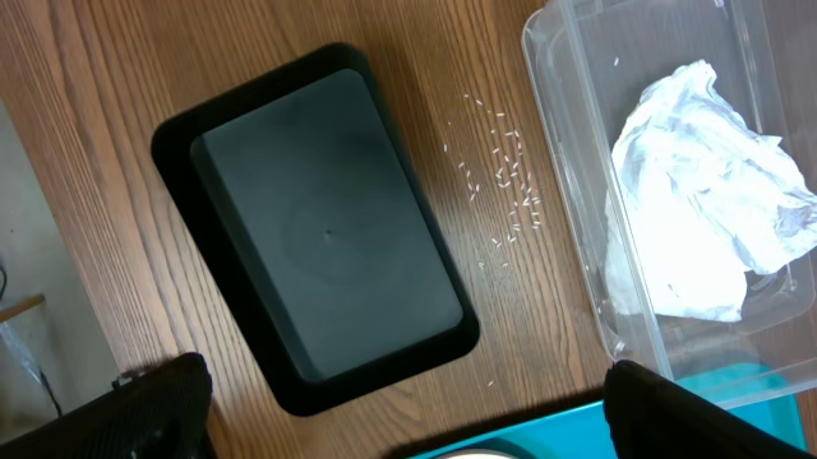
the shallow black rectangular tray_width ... 192 millimetres
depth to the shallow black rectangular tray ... 392 millimetres
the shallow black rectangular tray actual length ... 287 millimetres
